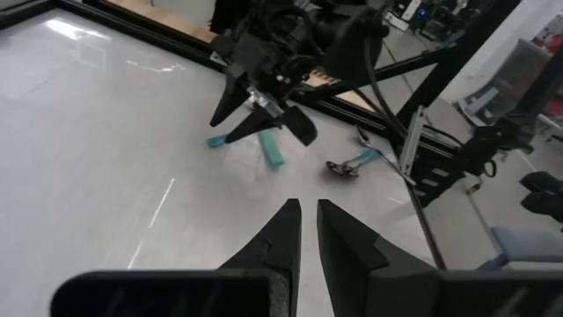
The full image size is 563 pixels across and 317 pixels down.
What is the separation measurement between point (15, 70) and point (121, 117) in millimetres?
145

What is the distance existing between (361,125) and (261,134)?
28.5cm

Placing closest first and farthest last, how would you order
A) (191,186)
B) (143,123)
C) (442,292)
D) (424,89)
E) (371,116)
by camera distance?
(442,292), (191,186), (143,123), (424,89), (371,116)

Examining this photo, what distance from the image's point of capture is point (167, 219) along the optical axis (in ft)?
1.033

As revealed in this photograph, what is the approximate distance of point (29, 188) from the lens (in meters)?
0.279

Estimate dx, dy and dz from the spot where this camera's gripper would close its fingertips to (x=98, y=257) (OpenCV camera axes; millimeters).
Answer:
(-182, 71, 153)

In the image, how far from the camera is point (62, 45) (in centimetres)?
44.5

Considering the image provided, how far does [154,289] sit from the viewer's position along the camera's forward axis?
35 mm

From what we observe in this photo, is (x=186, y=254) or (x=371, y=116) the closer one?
(x=186, y=254)

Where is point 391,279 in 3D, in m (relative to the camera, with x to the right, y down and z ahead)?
(0.018, 0.020, 0.048)

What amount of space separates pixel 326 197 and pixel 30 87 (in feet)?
1.414

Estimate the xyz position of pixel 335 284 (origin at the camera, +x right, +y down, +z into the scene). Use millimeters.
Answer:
(14, 35, 79)

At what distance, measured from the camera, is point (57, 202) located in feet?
0.923

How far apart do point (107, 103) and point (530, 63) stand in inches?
114.19

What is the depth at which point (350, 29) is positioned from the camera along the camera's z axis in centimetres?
28.8

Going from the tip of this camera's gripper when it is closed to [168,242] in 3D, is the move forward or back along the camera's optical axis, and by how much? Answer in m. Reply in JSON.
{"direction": "forward", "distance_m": 0.188}

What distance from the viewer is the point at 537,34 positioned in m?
2.364

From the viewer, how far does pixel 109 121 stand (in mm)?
377

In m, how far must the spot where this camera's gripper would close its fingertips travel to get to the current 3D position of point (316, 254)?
0.275

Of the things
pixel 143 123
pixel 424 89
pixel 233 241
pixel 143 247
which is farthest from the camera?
pixel 424 89

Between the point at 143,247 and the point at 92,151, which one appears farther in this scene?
the point at 92,151

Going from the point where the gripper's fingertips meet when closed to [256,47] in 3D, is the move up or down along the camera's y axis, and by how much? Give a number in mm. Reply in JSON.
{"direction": "up", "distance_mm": 143}

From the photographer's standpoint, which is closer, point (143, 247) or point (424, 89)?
point (143, 247)

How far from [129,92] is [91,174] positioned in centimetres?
17.0

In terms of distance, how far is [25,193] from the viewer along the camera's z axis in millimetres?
275

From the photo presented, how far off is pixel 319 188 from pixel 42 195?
34.4cm

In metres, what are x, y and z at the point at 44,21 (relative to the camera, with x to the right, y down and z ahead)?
(-0.397, -0.231, 0.468)
